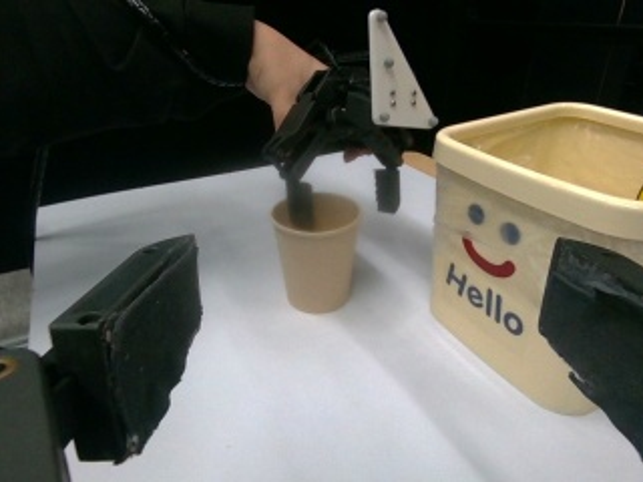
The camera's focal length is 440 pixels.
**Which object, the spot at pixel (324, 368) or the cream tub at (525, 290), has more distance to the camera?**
Farther: the spot at pixel (324, 368)

